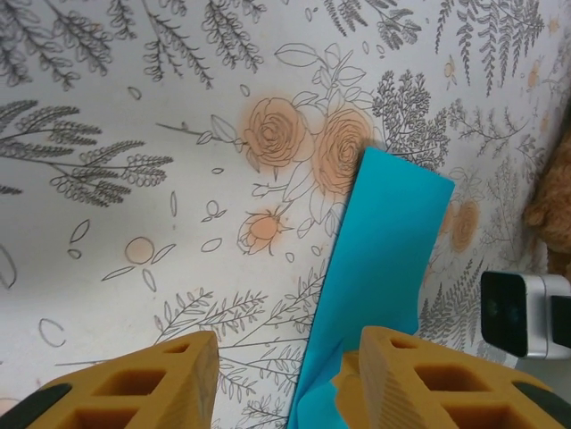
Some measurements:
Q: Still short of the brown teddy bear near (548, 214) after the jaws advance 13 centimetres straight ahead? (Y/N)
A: Y.
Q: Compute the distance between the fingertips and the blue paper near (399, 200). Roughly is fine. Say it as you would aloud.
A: Twelve centimetres.
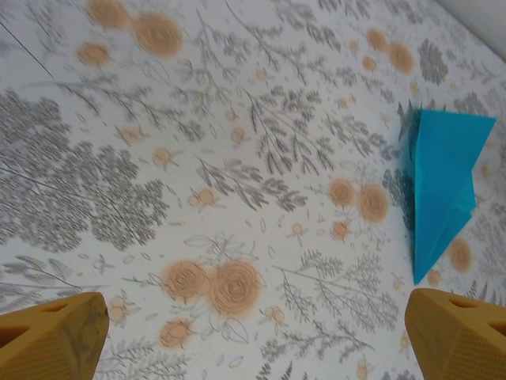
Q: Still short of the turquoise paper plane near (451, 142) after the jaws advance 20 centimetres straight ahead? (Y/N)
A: Y.
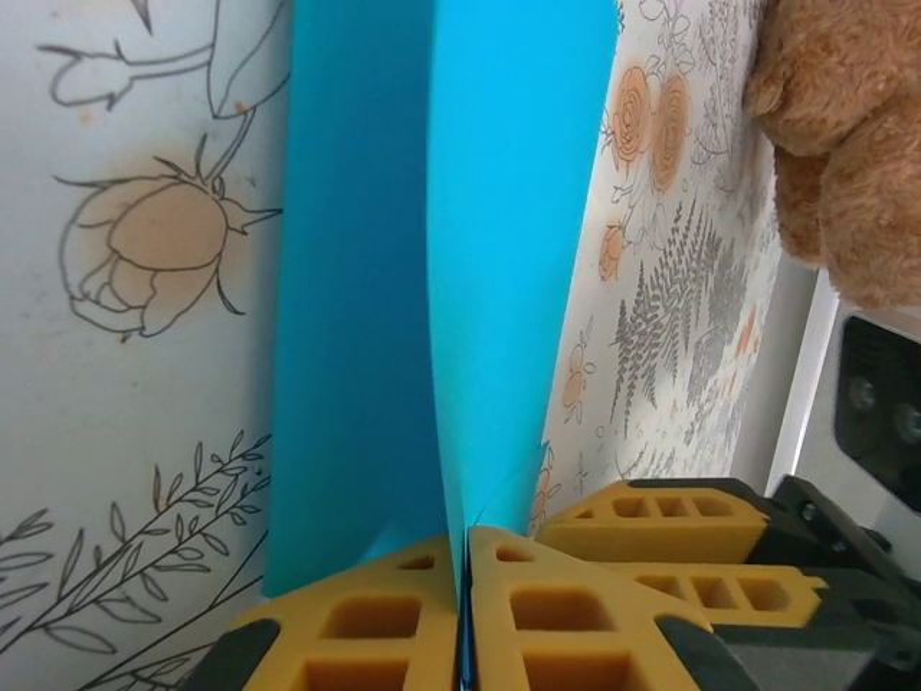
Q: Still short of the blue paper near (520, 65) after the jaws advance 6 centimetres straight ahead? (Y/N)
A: N.
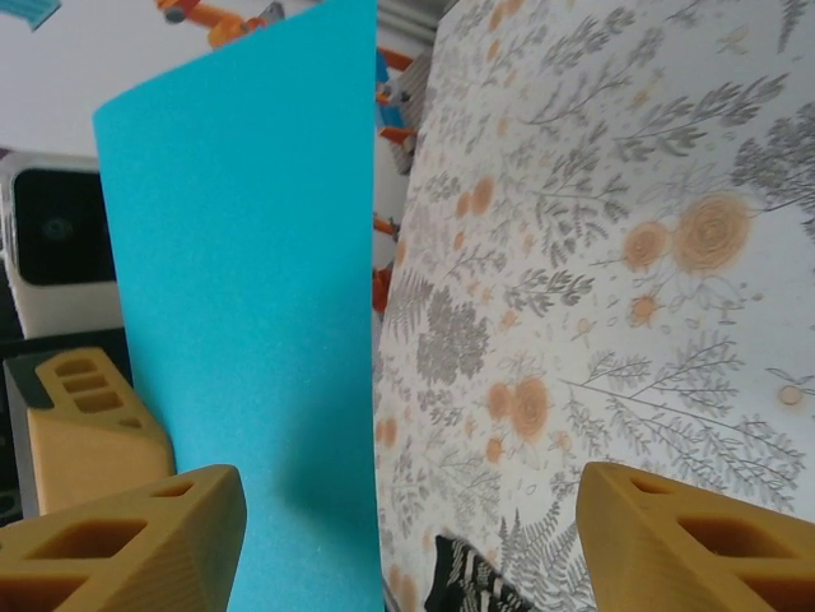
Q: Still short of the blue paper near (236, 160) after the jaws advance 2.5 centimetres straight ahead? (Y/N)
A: Y.
